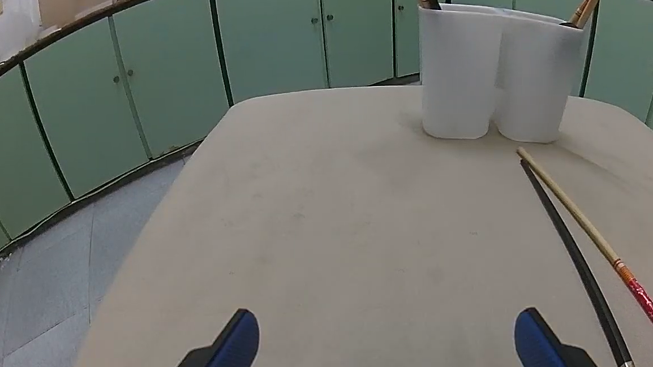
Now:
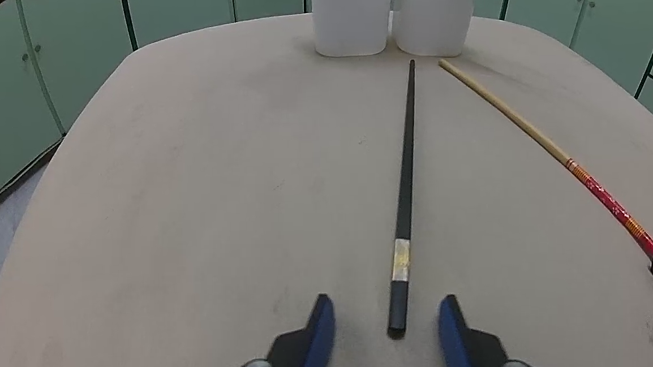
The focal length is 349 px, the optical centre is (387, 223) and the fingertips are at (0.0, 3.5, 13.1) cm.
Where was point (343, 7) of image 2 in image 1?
[453, 92]
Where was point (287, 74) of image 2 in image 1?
[398, 152]
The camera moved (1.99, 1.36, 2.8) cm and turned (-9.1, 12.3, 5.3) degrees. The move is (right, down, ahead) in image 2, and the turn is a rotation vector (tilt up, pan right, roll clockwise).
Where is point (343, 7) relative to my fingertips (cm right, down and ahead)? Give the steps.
In image 1: (453, 92)
Lens distortion: too large to triangulate
Depth by eye ≈ 24.1 cm
Right of the camera ≈ -3.6 cm
Down from the camera ≈ -17.4 cm
Offset = (right, down, depth) − fingertips = (-3.6, -17.4, 24.1) − (0.0, 3.5, 13.1) = (-3.6, -20.9, 11.0) cm
Between the fingers? no
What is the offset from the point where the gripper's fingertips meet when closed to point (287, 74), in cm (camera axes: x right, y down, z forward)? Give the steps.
In image 1: (398, 152)
Lens distortion: too large to triangulate
Depth by eye ≈ 24.9 cm
Right of the camera ≈ -7.9 cm
Down from the camera ≈ -11.7 cm
Offset = (right, down, depth) − fingertips = (-7.9, -11.7, 24.9) − (0.0, 3.5, 13.1) = (-7.9, -15.2, 11.8) cm
Between the fingers? no
